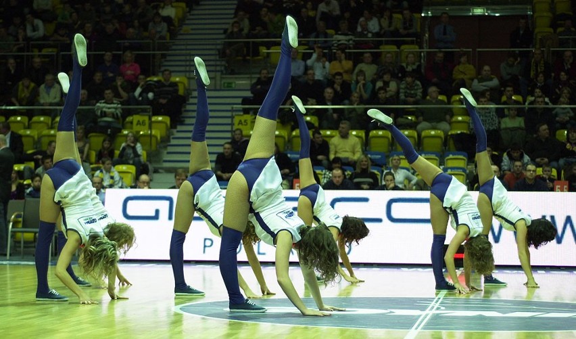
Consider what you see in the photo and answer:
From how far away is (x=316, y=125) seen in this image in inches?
606

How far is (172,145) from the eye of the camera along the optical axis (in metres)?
17.1

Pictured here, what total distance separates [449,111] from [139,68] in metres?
7.80

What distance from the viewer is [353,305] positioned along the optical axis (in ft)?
24.8

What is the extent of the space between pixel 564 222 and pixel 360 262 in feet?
11.0

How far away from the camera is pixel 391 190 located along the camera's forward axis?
42.7 feet

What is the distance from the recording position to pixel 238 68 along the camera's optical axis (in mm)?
19125

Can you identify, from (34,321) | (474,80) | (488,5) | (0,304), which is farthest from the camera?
(488,5)

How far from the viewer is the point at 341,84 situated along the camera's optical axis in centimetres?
1639

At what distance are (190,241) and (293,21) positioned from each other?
728cm

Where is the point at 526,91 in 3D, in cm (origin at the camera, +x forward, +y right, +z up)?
(1630, 500, 165)

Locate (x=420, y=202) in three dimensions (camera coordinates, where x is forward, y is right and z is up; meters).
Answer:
(12.82, 2.19, -0.55)

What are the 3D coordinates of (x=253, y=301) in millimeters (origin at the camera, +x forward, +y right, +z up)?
(7883, -347, -1339)

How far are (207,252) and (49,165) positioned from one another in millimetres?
3714

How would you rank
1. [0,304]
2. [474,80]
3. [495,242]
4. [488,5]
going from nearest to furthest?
[0,304], [495,242], [474,80], [488,5]

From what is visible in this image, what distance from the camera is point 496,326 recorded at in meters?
6.09

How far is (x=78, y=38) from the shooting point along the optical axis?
314 inches

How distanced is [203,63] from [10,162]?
22.1 feet

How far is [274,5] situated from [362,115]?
6123 mm

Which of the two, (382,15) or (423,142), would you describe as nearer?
(423,142)

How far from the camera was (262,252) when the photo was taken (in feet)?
43.0

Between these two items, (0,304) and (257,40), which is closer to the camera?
(0,304)

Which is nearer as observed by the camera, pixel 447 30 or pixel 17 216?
pixel 17 216
